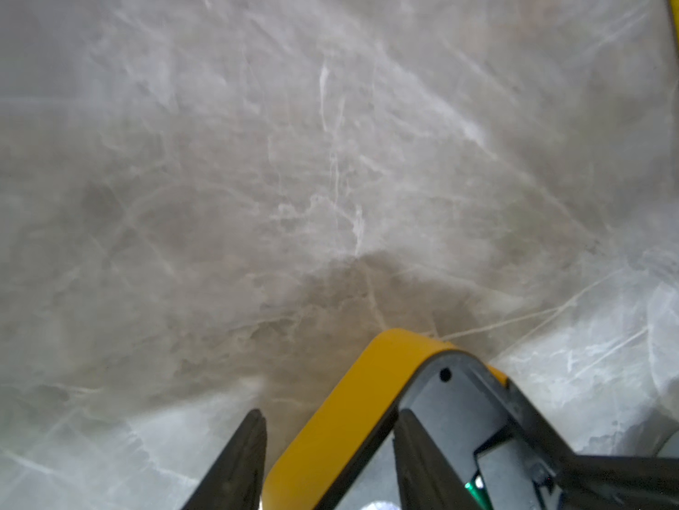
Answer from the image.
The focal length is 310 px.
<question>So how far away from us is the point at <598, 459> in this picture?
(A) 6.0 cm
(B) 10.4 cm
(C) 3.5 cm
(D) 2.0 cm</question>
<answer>B</answer>
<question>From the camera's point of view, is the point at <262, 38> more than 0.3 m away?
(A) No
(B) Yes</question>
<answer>A</answer>
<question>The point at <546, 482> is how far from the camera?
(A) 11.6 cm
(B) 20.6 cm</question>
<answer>A</answer>
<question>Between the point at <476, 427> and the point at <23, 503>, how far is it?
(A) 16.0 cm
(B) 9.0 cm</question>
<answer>A</answer>
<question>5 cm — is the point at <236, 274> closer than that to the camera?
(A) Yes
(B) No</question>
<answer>B</answer>
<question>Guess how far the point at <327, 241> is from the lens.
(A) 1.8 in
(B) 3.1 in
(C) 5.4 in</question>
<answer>C</answer>
